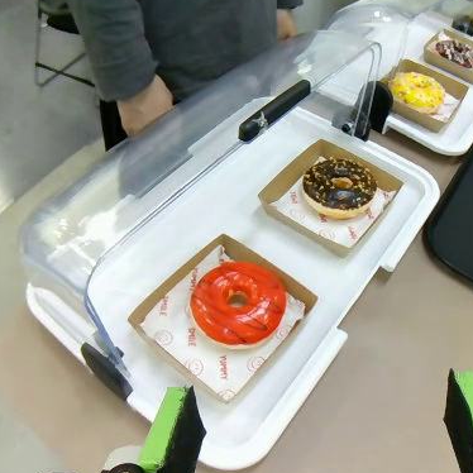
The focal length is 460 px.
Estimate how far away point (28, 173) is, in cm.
173.6
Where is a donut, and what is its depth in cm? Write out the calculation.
Position in the image: (239, 296)
Opposite edges: (197, 284), (279, 324)
Span in the image = √((279 - 197)² + (324 - 284)²) = 91 px
True span ≈ 8.9 cm
Distance from the camera = focal length × true span / span in the image = 460 × 8.9 / 91 = 45.0 cm
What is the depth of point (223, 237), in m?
0.488
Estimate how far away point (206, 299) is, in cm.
43.3
